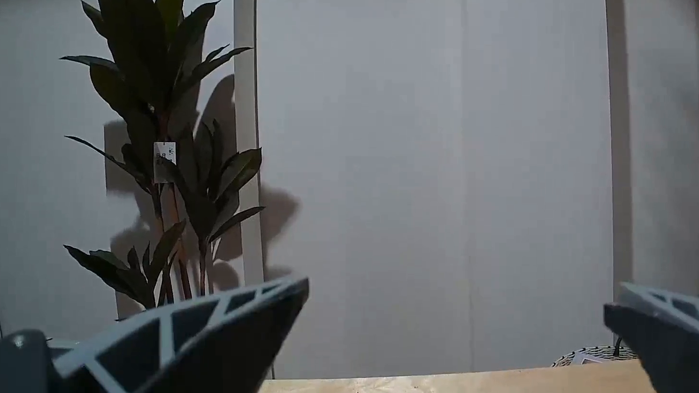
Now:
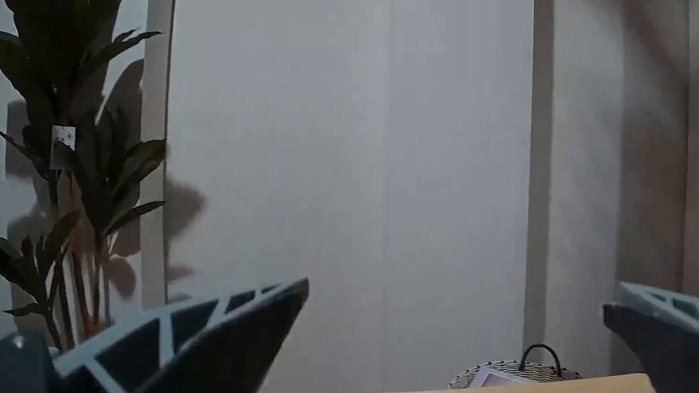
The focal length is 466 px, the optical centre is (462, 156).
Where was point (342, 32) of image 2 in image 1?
[416, 34]
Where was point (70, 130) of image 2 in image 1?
[171, 146]
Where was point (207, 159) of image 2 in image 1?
[298, 165]
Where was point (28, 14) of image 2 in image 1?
[121, 38]
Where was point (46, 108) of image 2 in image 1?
[147, 126]
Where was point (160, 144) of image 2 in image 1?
[255, 153]
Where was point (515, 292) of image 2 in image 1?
[603, 279]
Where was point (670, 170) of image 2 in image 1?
out of view
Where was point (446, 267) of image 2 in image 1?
[532, 257]
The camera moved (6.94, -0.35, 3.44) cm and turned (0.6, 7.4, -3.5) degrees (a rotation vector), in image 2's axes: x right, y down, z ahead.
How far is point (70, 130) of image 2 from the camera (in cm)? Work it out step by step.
In image 1: (171, 146)
Lens distortion: too large to triangulate
Depth: about 121.3 cm
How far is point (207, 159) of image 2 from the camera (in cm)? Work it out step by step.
In image 1: (298, 165)
Lens distortion: too large to triangulate
Depth: about 161.1 cm
